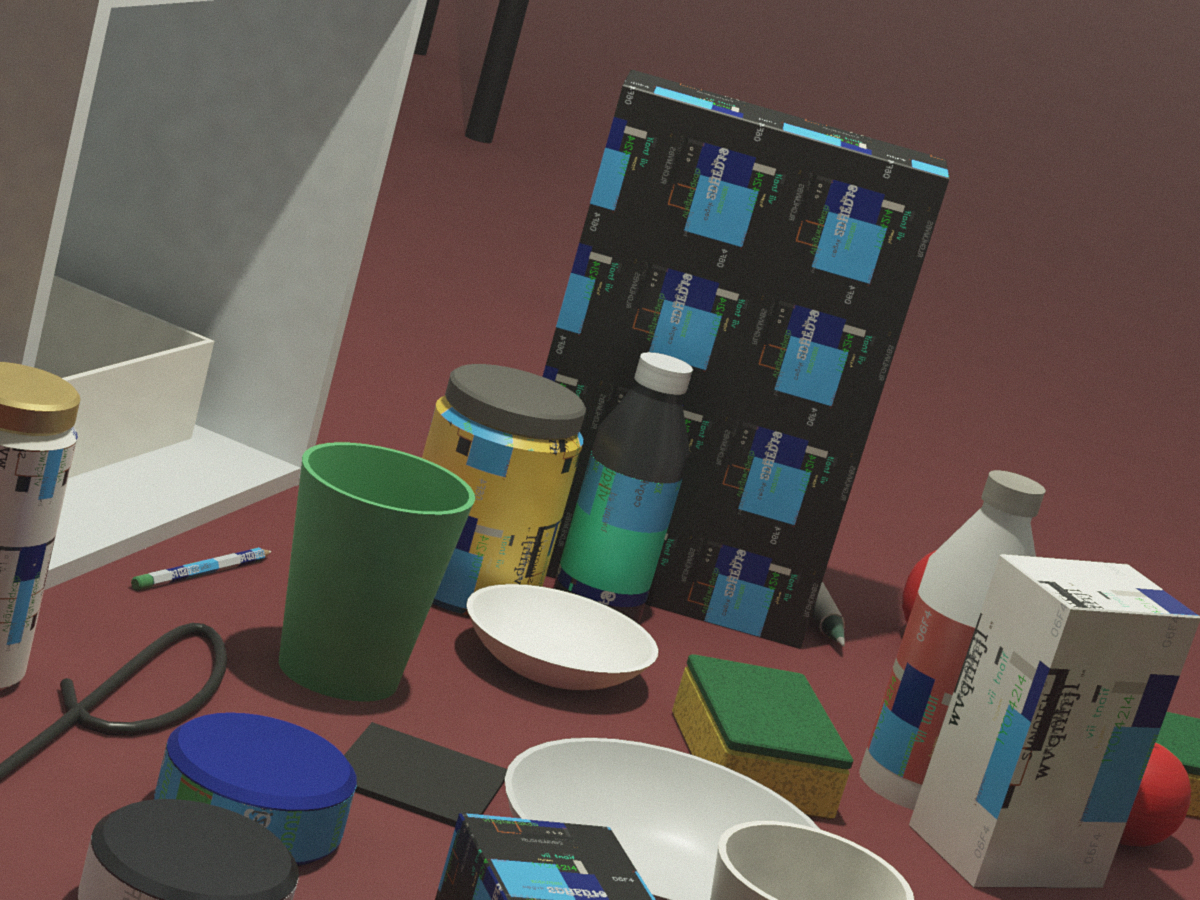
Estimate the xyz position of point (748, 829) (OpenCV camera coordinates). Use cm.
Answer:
(6.2, 15.8, 112.5)

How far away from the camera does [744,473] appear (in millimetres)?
1557

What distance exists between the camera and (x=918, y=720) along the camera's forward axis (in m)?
1.398

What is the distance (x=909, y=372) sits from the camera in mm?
2266

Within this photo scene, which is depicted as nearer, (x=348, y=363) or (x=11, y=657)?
(x=11, y=657)

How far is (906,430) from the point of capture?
2094 millimetres

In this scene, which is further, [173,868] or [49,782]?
[49,782]

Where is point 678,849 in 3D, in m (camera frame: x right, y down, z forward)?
(0.037, 0.189, 1.277)

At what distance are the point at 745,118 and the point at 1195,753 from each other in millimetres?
433

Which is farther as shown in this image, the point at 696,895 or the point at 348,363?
the point at 348,363

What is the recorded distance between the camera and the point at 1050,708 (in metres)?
1.312

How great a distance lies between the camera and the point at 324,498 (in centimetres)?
131.3

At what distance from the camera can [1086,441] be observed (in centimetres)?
220.9

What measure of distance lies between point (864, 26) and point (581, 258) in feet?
9.152

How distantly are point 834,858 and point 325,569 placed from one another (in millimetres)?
319

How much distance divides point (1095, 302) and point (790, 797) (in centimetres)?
147.1

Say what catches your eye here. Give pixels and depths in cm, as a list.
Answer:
- jar (506, 472): 146.5 cm
- pencil (198, 569): 144.1 cm

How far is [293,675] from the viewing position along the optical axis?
4.438ft
